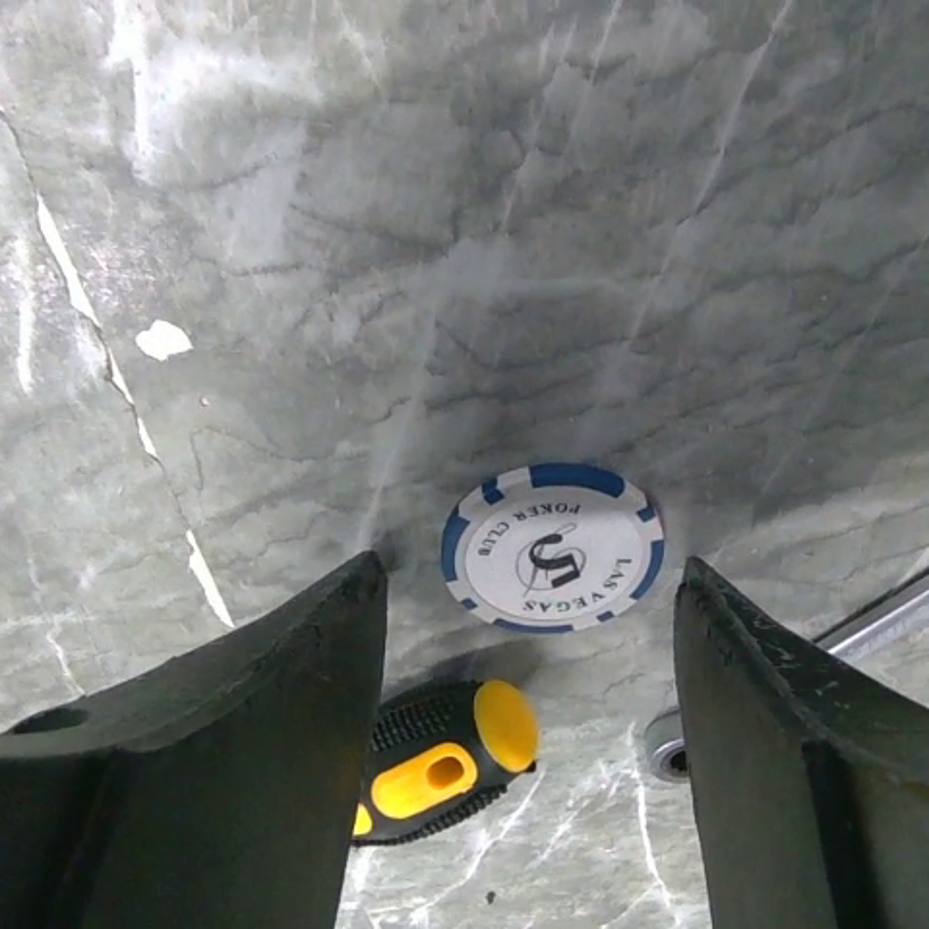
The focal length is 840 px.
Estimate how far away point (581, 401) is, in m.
0.13
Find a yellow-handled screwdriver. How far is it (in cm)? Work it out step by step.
Pixel: (455, 730)
Edge pixels: (441, 682), (446, 827)
Span in pixels = sqrt((446 - 441)^2 + (827 - 682)^2) = 145 px
Real span ≈ 2.7 cm
Distance from the camera = focal length * real span / span in pixels = 840 * 2.7 / 145 = 15.6 cm
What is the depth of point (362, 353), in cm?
12.3
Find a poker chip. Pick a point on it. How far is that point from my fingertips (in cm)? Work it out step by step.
Where the fingertips would meet: pixel (530, 568), depth ≈ 14.9 cm
Poker chip: pixel (552, 537), depth ≈ 14.8 cm
Ahead = object depth - fingertip depth = 14.8 - 14.9 = -0.1 cm
Right of the fingertips ≈ 0.4 cm
Down from the fingertips ≈ -0.6 cm
Straight-line distance = sqrt(ahead^2 + right^2 + down^2) = sqrt((-0.1)^2 + 0.4^2 + (-0.6)^2) = 0.7 cm
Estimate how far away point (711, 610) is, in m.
0.11
